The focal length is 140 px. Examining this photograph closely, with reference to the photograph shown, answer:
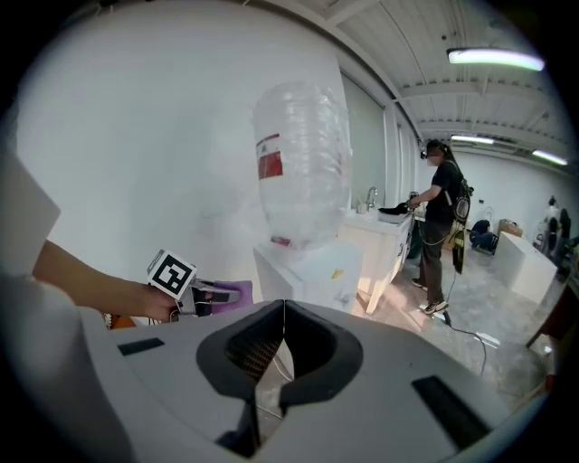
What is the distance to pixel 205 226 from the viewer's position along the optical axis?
612mm

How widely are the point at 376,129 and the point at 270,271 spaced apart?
8.411 feet

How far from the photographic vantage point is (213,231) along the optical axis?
0.64m

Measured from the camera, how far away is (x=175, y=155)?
1.510ft

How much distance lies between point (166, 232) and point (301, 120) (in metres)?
0.70

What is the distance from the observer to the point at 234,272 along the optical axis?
2.435 feet

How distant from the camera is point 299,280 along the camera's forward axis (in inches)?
11.84

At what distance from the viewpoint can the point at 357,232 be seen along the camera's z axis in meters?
0.98

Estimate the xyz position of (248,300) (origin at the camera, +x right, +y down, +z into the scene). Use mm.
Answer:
(-100, 170, 312)

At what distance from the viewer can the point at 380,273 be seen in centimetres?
87.9

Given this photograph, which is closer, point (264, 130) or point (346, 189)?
point (264, 130)

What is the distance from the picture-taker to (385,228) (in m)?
0.80

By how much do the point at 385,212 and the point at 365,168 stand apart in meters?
0.67

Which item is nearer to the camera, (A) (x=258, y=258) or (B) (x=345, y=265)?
(B) (x=345, y=265)

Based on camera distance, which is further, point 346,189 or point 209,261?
point 209,261

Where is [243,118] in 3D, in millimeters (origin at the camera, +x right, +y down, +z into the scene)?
(-238, -606, 578)

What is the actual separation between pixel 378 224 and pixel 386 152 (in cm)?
205.3

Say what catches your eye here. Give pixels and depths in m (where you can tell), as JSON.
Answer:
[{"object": "dispenser", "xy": [311, 271], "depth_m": 0.323}, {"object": "person", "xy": [441, 225]}]
